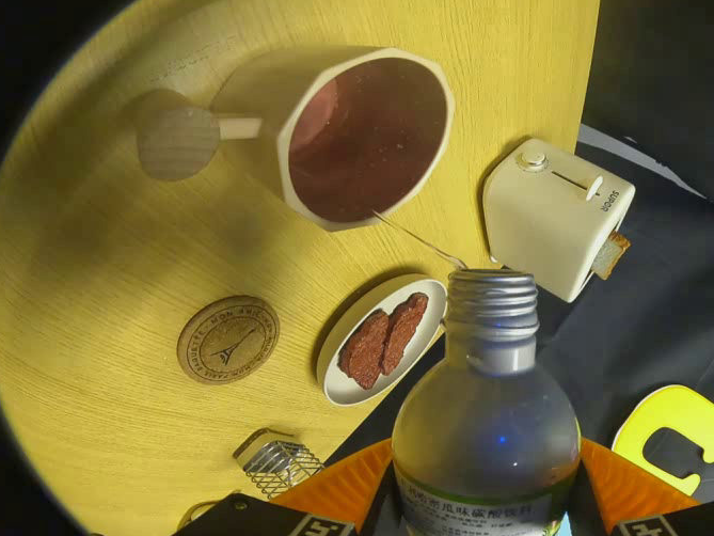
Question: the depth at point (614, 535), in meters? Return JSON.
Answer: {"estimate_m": 0.042}

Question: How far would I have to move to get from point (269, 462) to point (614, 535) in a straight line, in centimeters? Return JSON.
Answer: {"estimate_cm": 38.9}

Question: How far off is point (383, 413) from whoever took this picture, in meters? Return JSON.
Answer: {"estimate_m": 0.675}

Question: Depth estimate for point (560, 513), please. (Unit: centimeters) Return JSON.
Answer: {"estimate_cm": 7.5}

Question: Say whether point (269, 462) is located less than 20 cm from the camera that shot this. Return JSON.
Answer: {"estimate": false}

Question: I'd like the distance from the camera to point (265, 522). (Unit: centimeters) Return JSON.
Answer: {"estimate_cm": 6.9}

